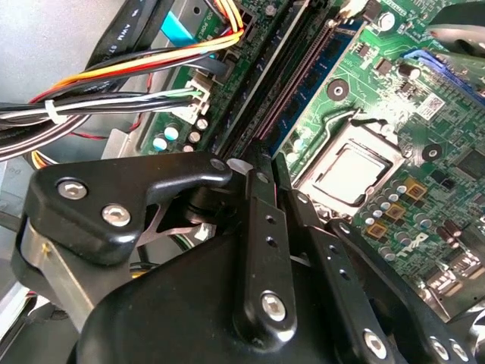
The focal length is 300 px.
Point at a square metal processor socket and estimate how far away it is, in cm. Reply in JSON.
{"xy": [359, 161], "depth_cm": 18.0}
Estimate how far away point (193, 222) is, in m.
0.115
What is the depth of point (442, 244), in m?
0.221
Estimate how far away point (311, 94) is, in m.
0.150
